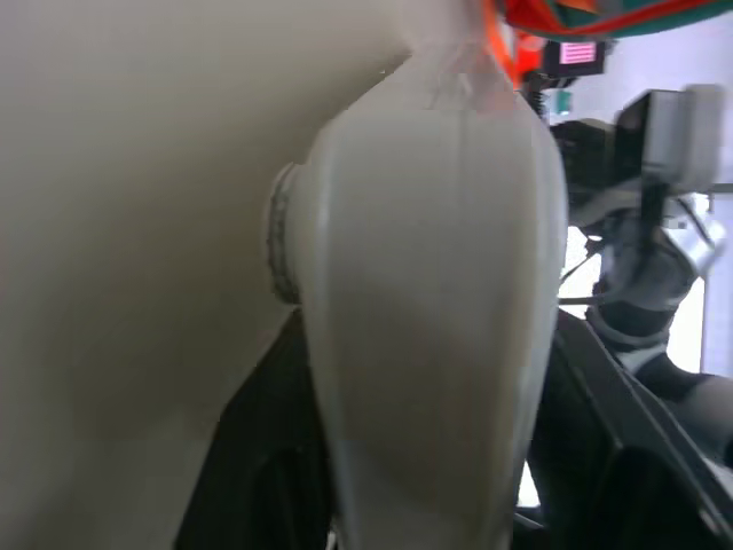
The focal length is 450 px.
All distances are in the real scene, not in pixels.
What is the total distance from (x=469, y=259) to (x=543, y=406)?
2.7cm

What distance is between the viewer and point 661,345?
1.093 ft

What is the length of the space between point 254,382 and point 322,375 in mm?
11

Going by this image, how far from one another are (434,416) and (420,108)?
0.041 metres

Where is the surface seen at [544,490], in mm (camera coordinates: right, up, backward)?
(26, -32, -66)

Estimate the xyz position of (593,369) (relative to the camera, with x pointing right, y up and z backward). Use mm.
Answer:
(32, -13, -64)

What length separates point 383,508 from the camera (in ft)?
0.206

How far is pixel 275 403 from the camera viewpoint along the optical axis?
61mm

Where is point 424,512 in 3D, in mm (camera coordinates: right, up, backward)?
(8, -33, -62)

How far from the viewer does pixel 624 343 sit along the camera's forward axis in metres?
0.334

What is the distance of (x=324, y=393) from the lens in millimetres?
61

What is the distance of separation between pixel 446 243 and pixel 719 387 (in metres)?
0.368

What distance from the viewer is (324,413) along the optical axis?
0.062m

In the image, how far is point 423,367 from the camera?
0.186 ft

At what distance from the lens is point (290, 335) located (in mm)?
72

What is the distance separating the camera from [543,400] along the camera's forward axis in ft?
0.215
